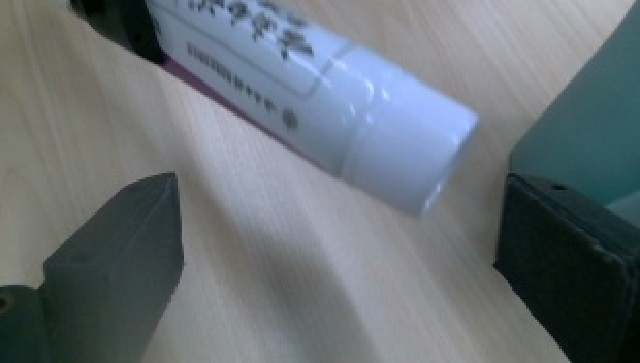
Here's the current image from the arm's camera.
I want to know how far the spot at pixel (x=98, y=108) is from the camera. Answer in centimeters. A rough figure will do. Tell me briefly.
The estimated depth of the spot at pixel (x=98, y=108) from the camera is 18cm.
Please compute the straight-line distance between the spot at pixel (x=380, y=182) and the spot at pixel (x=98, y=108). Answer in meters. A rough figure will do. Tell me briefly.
distance from the spot at pixel (x=380, y=182) to the spot at pixel (x=98, y=108) is roughly 0.13m
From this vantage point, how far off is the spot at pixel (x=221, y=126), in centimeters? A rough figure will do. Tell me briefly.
In this image, the depth of the spot at pixel (x=221, y=126) is roughly 18cm.
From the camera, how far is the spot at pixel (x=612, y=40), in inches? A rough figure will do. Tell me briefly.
The estimated depth of the spot at pixel (x=612, y=40) from the camera is 6in.
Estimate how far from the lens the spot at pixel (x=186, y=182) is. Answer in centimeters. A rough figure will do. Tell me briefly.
The distance from the camera to the spot at pixel (x=186, y=182) is 17cm.
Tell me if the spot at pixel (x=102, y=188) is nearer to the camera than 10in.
Yes.
